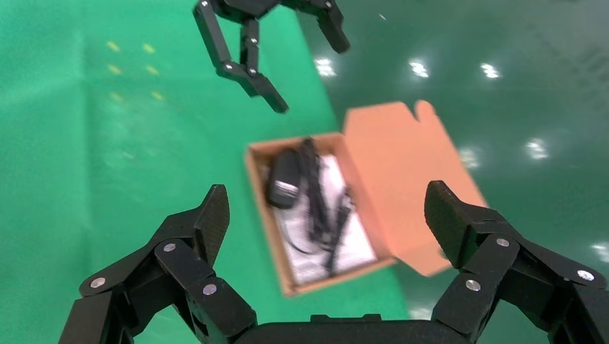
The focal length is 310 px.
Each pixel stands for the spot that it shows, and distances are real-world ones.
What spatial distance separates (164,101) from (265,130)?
0.183 meters

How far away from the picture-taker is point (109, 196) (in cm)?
44.4

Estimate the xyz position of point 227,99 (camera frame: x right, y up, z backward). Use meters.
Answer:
(-0.151, 0.144, -0.597)

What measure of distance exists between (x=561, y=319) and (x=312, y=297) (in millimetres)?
421

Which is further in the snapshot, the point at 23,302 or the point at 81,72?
the point at 81,72

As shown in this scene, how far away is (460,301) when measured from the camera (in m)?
0.076

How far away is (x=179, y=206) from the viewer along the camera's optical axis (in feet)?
1.550

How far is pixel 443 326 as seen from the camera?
0.068 m

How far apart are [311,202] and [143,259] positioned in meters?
0.456

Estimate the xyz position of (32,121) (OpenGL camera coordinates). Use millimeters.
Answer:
(-401, 79, -454)

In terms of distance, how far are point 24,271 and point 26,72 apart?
31.5 cm

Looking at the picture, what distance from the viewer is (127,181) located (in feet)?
1.514

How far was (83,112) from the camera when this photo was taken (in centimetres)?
48.7

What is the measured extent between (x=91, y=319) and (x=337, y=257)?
47.1cm

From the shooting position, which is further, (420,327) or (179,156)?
(179,156)

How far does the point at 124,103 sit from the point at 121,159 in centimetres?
10.7

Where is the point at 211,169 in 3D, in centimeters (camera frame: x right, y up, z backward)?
(-15.7, 1.0, -51.9)

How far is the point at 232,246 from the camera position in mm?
473

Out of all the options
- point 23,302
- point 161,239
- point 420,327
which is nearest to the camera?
point 420,327

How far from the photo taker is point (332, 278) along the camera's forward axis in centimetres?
49.4

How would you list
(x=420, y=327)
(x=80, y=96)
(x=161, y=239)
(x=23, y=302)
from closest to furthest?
(x=420, y=327) < (x=161, y=239) < (x=23, y=302) < (x=80, y=96)

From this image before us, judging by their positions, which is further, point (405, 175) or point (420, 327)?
point (405, 175)

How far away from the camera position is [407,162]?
0.611 metres
